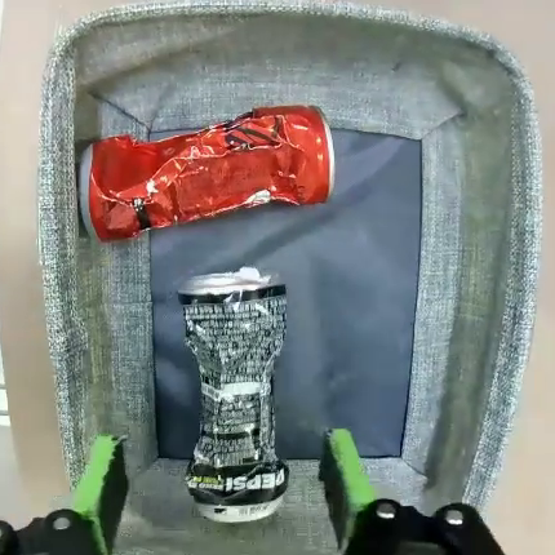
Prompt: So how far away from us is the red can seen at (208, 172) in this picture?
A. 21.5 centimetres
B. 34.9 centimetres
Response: A. 21.5 centimetres

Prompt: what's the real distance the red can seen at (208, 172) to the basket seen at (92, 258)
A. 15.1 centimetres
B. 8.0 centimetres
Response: B. 8.0 centimetres

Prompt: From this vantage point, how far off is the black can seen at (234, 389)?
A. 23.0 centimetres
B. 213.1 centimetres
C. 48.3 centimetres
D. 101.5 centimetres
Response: A. 23.0 centimetres

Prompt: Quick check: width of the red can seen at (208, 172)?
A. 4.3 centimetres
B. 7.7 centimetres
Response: A. 4.3 centimetres

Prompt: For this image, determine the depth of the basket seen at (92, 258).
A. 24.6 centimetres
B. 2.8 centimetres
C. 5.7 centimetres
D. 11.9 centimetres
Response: A. 24.6 centimetres

